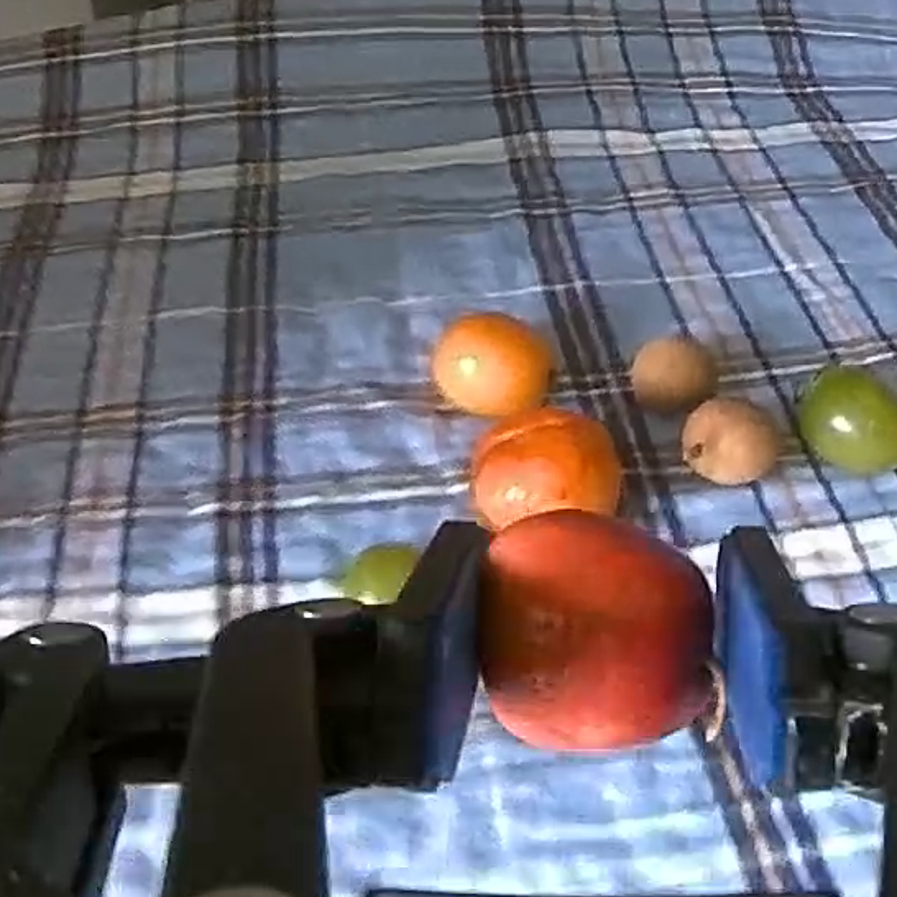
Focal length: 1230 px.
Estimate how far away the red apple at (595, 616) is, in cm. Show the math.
Physical size ~ 2.7 cm
Edges: (595, 515), (595, 749)
Size in the image = 749 - 515 = 234 px
Depth = focal length * physical size / size in the image = 1230 * 2.7 / 234 = 14.2 cm
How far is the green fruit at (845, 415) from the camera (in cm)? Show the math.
Physical size ~ 3.3 cm
Edges: (812, 383), (896, 466)
Size in the image = sqrt((896 - 812)**2 + (466 - 383)**2) = 118 px
Depth = focal length * physical size / size in the image = 1230 * 3.3 / 118 = 34.4 cm
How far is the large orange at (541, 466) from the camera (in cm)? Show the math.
Physical size ~ 3.7 cm
Edges: (472, 476), (615, 456)
Size in the image = sqrt((615 - 472)**2 + (476 - 456)**2) = 144 px
Depth = focal length * physical size / size in the image = 1230 * 3.7 / 144 = 31.6 cm
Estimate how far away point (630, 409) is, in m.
0.362
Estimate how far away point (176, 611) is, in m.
0.293
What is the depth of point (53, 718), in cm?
7.9
